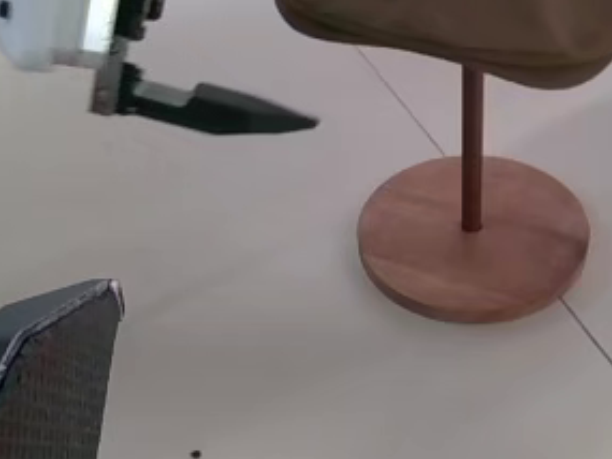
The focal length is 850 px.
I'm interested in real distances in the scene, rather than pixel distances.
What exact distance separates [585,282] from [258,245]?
0.192 m

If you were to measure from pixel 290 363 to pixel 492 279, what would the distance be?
122 mm

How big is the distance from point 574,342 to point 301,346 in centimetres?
14.4

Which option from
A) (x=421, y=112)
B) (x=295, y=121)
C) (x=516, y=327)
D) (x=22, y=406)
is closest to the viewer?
(x=22, y=406)

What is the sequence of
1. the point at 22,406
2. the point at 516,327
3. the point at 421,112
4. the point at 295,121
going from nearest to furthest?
the point at 22,406, the point at 295,121, the point at 516,327, the point at 421,112

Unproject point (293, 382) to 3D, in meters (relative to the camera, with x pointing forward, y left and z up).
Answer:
(0.448, 0.007, -0.081)

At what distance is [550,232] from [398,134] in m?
0.144

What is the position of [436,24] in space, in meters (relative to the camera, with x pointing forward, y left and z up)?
(0.341, -0.052, 0.081)

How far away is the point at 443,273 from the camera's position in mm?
483

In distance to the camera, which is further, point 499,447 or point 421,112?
point 421,112

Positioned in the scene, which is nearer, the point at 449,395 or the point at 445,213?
the point at 449,395

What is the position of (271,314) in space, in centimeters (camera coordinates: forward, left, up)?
(48.4, 1.9, -4.9)

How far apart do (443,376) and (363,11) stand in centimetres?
19.7

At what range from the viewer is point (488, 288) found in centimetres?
47.3

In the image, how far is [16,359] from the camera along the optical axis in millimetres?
73

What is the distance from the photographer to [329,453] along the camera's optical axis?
0.413 m

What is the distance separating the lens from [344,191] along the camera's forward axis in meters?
0.558

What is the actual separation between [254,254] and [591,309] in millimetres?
197

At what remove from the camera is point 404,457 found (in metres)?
0.407

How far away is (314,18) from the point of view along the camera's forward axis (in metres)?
0.349

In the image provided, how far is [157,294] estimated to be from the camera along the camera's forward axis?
1.655 feet

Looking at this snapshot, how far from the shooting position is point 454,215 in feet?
1.695

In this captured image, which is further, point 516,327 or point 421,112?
point 421,112
